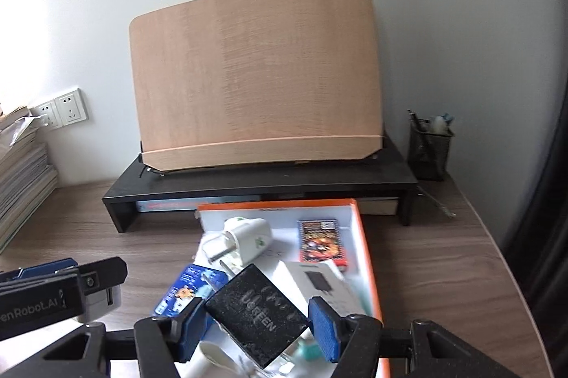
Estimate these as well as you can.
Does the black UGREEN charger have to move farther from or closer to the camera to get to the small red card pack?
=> Farther.
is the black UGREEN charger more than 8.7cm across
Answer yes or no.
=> No.
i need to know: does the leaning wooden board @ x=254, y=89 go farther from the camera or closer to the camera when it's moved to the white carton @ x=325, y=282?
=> Closer.
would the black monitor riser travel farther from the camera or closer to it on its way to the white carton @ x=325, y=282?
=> Closer.
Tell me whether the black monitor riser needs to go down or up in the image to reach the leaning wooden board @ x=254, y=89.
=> Up.
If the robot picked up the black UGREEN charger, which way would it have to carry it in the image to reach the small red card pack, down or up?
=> Up.
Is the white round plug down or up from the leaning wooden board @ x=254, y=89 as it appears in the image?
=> Down.
